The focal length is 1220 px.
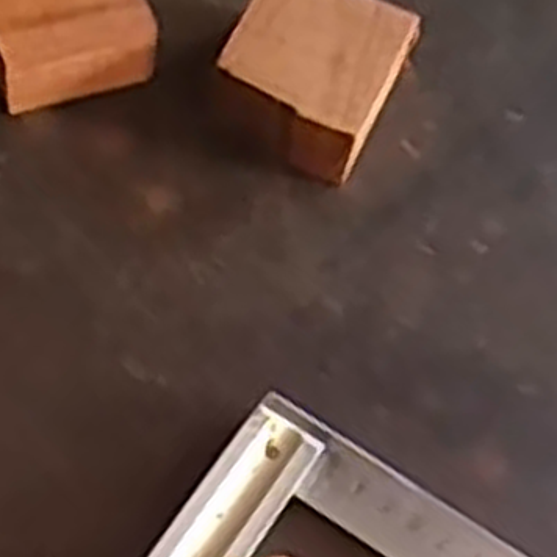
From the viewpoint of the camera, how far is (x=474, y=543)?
14.67 inches

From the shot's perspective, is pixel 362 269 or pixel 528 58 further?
pixel 528 58

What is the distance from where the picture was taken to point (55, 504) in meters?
0.36

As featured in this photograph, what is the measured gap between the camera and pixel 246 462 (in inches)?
14.38

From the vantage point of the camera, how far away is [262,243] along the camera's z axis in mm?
422

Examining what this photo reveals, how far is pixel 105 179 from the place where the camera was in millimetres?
427

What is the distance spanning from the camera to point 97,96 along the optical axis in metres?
0.44

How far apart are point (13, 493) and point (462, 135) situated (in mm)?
210

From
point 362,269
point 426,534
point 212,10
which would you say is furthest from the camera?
point 212,10

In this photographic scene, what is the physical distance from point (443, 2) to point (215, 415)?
194 mm

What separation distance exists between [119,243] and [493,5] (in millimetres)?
178

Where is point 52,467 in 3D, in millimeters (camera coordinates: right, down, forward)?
(-69, 58, 370)

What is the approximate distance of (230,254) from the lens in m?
0.42

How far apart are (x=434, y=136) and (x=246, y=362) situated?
118 millimetres

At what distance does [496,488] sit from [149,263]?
0.440 feet

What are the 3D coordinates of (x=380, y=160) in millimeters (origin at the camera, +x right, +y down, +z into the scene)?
(35, -41, 449)

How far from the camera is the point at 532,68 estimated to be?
18.95 inches

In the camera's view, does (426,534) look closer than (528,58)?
Yes

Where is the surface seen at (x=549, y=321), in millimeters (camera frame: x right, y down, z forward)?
(88, 15, 418)

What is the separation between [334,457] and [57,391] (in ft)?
0.29

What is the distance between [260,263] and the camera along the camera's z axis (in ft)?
1.37

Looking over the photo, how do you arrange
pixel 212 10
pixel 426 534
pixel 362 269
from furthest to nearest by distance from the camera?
pixel 212 10, pixel 362 269, pixel 426 534
